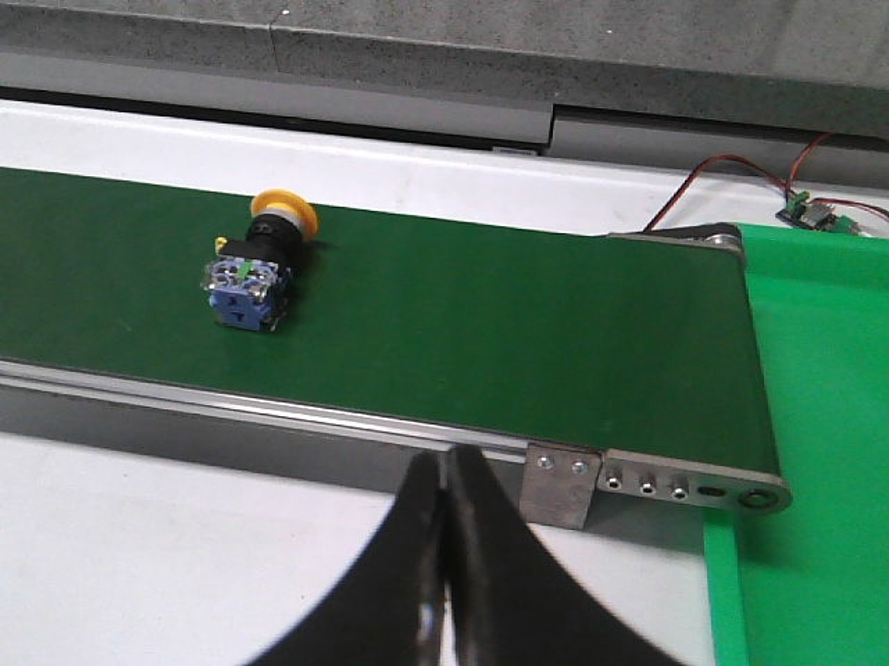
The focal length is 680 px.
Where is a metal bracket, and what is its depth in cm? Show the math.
Location: (560, 477)
Edge pixels: (522, 480), (592, 491)
Apparent span = sqrt((592 - 522)^2 + (491 - 480)^2) = 71 px
Real span ≈ 3.3 cm
Distance = focal length * real span / apparent span = 680 * 3.3 / 71 = 31.6 cm
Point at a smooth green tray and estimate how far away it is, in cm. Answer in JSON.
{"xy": [803, 582], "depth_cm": 33.2}
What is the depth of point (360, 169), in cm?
56.6
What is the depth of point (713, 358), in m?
0.341
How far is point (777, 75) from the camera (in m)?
0.486
